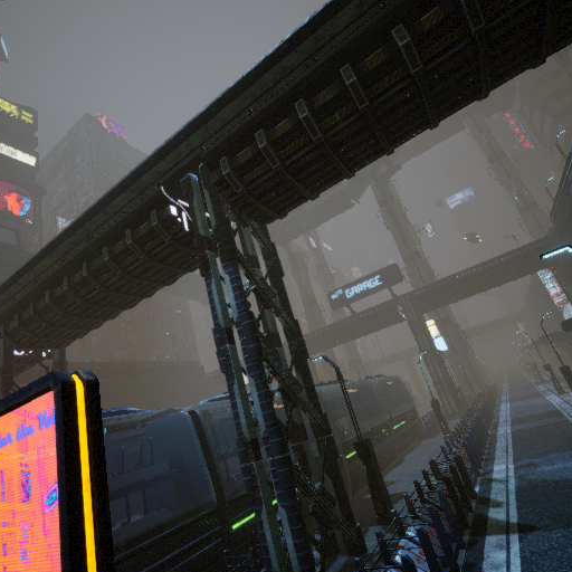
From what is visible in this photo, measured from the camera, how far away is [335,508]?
10123 mm

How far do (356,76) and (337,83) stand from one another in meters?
0.49

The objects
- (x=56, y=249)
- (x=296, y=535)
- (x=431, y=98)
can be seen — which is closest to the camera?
(x=296, y=535)

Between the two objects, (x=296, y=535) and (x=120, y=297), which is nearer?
(x=296, y=535)

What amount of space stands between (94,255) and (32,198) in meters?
42.5

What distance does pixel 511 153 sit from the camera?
3092 inches

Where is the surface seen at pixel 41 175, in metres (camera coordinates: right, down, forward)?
(-46.61, -20.92, 65.91)

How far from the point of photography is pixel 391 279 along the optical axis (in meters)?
35.2

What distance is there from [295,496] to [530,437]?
51.0 ft

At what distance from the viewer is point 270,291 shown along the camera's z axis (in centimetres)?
1143

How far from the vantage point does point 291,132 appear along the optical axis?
9.66 metres

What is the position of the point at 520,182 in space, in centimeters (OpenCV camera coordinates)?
(3274, -1452, 5182)

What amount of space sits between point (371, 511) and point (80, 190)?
207 ft

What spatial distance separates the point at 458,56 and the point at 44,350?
20547 millimetres

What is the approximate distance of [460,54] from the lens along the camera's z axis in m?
8.25

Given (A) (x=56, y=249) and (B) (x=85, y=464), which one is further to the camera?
(A) (x=56, y=249)

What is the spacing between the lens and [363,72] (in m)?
8.63

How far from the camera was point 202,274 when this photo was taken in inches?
422

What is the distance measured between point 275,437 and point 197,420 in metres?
3.21

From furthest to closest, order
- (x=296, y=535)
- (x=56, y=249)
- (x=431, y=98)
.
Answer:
(x=56, y=249)
(x=431, y=98)
(x=296, y=535)

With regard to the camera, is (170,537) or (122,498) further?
(122,498)

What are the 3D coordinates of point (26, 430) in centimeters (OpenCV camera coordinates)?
(-550, 306, 731)

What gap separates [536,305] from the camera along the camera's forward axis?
56.6m
